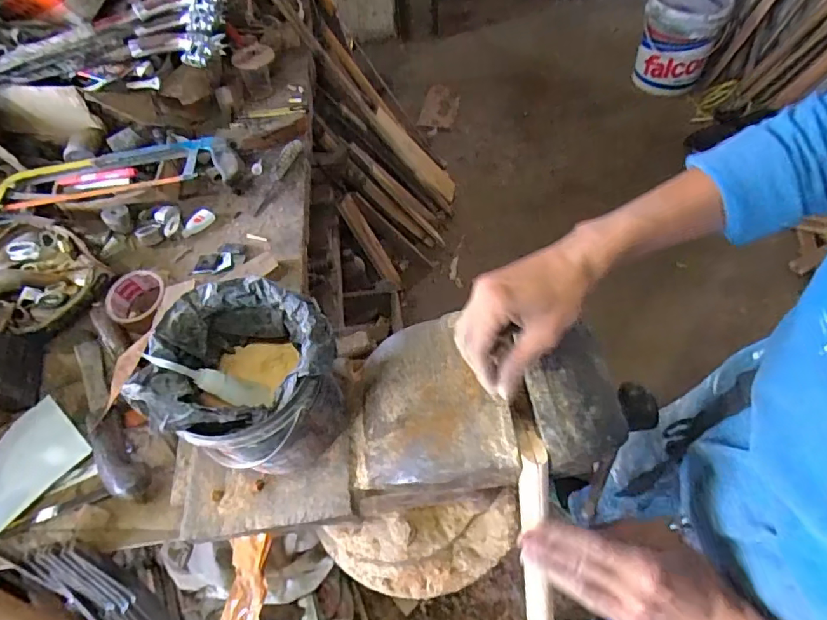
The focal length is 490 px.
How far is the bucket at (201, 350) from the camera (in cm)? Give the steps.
Edge pixels: (121, 392), (345, 393)
Real span ~ 19.1 cm
Span in pixels = sqrt((345 - 121)**2 + (393 - 392)**2) = 224 px
Distance = focal length * real span / span in pixels = 490 * 19.1 / 224 = 41.8 cm
